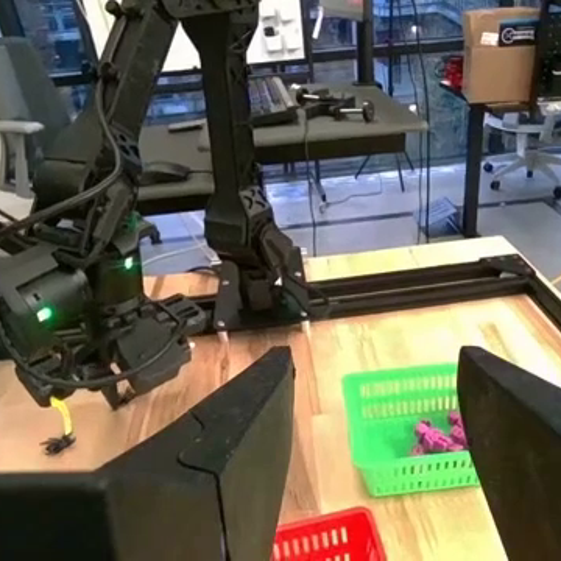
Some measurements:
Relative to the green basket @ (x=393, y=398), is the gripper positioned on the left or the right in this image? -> Left
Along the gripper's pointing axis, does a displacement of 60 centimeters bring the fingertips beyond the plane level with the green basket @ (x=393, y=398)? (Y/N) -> Y
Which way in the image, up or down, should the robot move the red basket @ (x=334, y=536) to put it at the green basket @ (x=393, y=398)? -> Up
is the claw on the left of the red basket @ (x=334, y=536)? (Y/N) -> N
